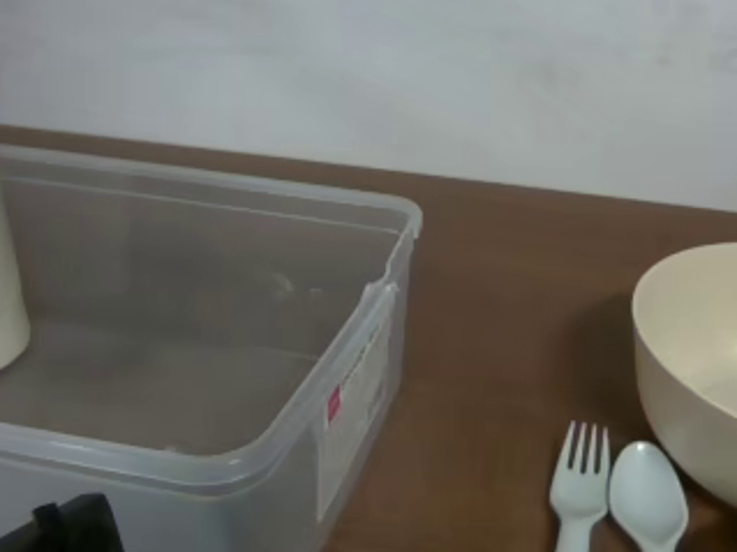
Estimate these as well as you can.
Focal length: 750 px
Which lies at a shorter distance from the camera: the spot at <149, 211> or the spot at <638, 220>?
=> spot at <149, 211>
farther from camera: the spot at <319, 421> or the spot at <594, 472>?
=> spot at <594, 472>
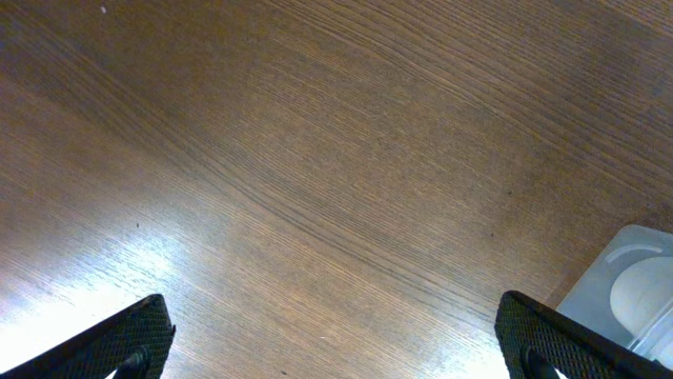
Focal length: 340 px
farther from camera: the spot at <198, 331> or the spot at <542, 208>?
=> spot at <198, 331>
